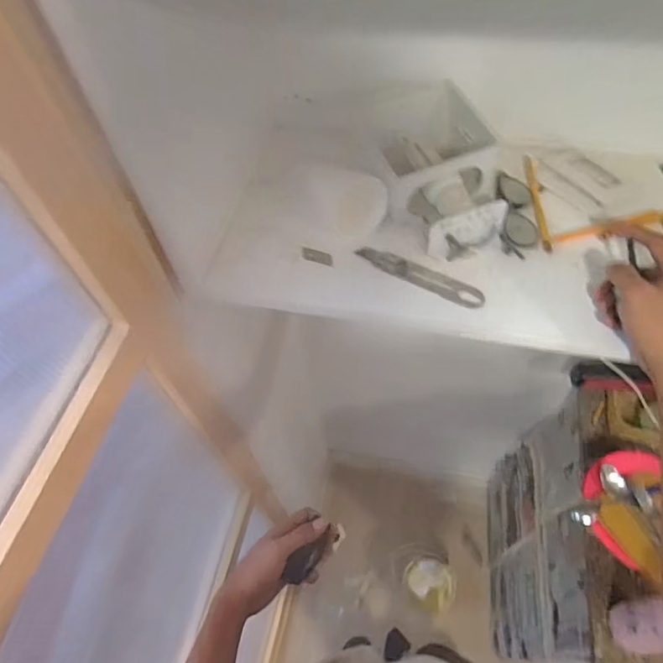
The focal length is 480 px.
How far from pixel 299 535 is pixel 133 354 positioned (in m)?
0.288

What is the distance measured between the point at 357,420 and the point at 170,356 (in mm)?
1368

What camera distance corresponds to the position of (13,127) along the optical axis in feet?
1.114

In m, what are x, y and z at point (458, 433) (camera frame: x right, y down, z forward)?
(0.510, 0.409, 1.907)

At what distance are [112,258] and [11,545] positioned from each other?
0.263 m

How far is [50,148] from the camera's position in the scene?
37.2cm

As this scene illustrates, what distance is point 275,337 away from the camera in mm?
962

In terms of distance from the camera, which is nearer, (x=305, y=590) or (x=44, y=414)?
(x=44, y=414)

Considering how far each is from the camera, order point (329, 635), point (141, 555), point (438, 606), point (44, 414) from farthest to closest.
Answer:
point (329, 635) → point (438, 606) → point (141, 555) → point (44, 414)

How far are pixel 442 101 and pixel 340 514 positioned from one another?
1.581 meters

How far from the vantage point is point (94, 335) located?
1.656 feet

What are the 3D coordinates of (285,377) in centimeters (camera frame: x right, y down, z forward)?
(-10.9, 10.9, 113.8)

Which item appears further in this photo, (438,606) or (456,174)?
(438,606)

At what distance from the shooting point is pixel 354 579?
5.827 feet

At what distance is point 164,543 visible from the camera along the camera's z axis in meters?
0.930

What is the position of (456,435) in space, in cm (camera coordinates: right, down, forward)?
(50.0, 41.9, 190.9)

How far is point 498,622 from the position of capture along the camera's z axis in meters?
1.552

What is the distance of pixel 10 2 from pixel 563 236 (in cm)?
58.0

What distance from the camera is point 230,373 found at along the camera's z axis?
0.817 m

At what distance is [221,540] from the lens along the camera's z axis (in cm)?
100.6

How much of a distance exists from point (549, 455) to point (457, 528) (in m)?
0.663

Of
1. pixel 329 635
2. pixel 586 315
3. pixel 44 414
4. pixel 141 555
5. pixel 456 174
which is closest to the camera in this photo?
pixel 44 414
